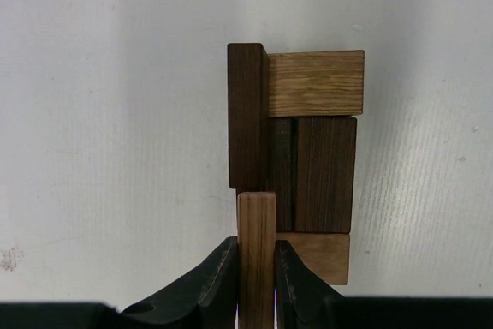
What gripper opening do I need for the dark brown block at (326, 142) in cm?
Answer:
Roughly 2.8 cm.
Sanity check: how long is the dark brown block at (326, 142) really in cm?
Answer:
Roughly 5.9 cm.
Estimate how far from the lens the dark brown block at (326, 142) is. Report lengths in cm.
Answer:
Roughly 16.6 cm.
